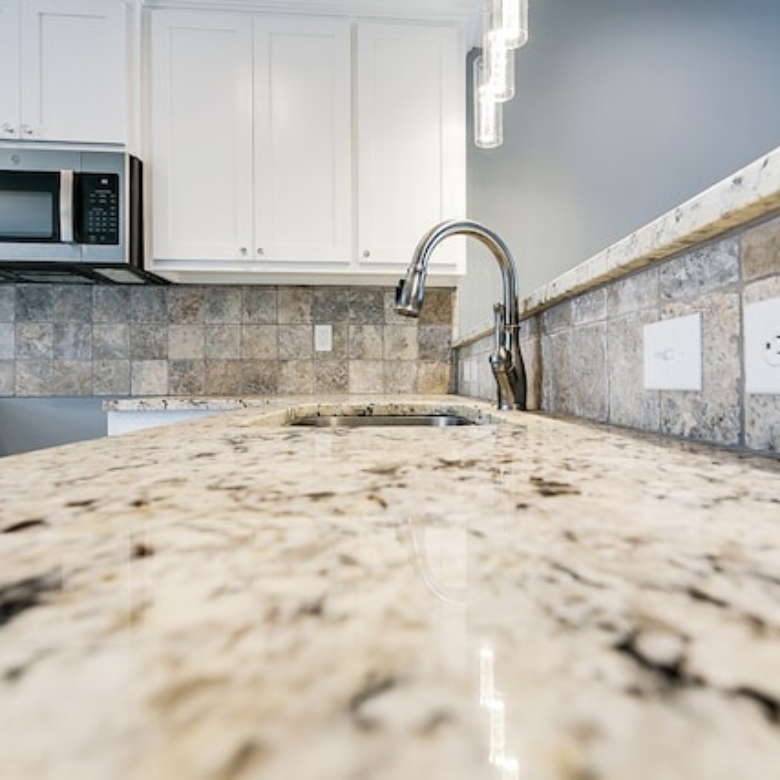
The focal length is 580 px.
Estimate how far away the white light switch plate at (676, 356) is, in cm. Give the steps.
Endpoints: (673, 317), (673, 391)
Actual span ~ 8.1 cm
Span in the image = 391 - 317 = 74 px
Distance from the camera = focal length * actual span / span in the image = 580 * 8.1 / 74 = 63.5 cm
